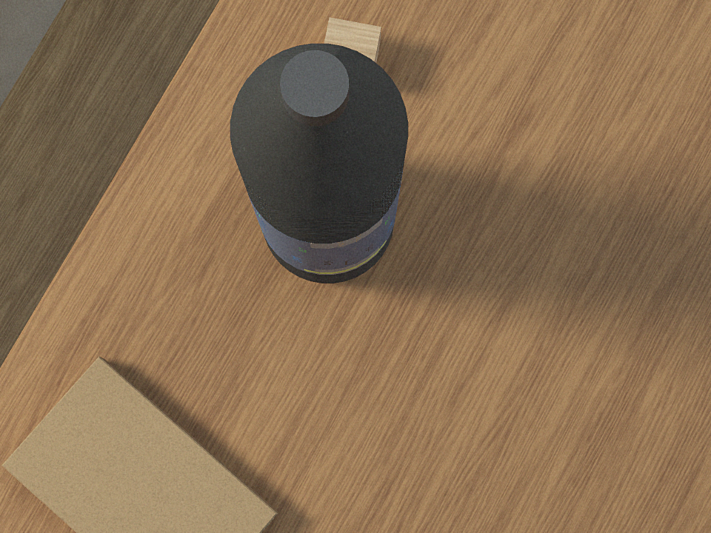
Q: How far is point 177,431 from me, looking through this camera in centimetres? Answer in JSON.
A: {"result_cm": 85.2}
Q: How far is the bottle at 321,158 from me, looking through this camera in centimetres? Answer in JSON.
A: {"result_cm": 62.4}
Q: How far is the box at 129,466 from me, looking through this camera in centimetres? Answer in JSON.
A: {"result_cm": 84.9}
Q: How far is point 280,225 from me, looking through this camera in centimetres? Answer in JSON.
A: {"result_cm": 71.3}
